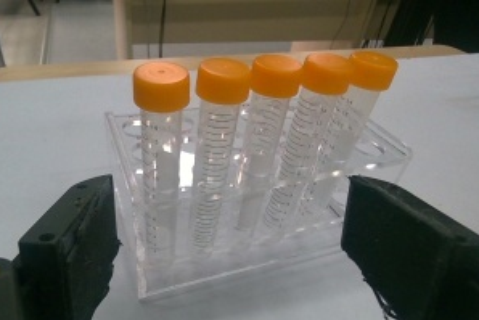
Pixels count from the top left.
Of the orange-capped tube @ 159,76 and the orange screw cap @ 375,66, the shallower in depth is the orange-capped tube.
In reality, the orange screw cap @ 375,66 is 0.7 inches wide.
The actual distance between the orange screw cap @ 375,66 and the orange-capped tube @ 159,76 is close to 3.7 inches.
